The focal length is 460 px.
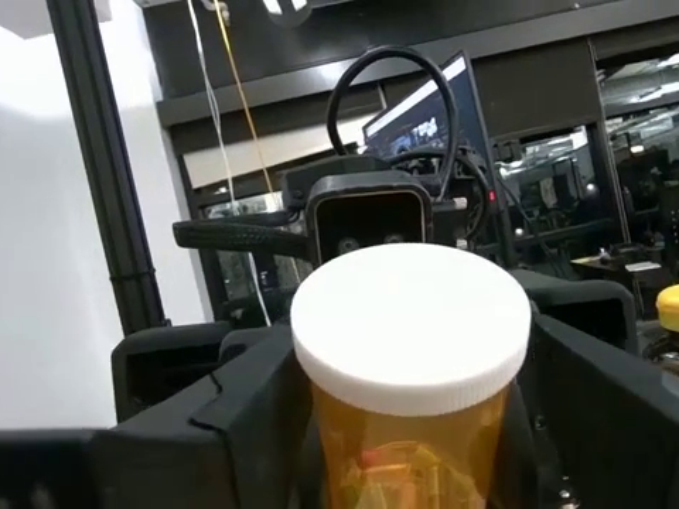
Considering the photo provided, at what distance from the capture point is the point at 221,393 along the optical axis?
0.070 m

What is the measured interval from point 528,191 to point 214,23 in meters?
2.629

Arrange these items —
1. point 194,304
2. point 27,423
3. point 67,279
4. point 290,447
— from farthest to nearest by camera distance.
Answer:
point 194,304 → point 67,279 → point 27,423 → point 290,447

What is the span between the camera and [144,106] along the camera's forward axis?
3.493 metres

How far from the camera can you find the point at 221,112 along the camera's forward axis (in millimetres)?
3461

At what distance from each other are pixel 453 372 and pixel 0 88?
3.592m

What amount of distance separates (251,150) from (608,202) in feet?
8.860

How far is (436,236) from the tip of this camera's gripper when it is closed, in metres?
0.089

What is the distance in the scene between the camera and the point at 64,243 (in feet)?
10.253

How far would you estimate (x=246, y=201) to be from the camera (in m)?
3.511

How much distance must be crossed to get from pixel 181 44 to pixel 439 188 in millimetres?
3786

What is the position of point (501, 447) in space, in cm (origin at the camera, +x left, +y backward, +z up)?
(-3.3, -9.1, -3.9)

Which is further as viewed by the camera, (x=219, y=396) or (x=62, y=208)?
(x=62, y=208)

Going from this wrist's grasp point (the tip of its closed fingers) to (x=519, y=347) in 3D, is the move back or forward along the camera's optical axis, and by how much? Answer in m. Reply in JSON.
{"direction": "back", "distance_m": 0.035}

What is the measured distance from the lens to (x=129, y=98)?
345.8 centimetres

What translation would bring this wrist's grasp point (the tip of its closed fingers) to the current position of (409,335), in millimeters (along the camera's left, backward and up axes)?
(10, 32, 5)

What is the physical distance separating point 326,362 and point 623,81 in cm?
397.9

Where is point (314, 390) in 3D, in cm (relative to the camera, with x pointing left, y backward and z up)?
(0.4, -8.2, -2.4)

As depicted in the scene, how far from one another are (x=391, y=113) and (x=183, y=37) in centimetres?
288.6

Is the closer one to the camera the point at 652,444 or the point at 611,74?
the point at 652,444

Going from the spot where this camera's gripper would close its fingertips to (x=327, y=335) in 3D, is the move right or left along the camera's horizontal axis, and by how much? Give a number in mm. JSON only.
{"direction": "left", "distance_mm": 23}

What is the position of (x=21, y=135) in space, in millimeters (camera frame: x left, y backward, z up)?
(1904, -2961, 721)

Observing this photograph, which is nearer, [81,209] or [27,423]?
[27,423]

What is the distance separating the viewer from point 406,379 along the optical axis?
0.226ft

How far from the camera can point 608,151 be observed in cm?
322.0

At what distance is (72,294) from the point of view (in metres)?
3.121

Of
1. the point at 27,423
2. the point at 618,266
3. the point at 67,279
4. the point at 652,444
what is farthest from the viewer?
the point at 67,279
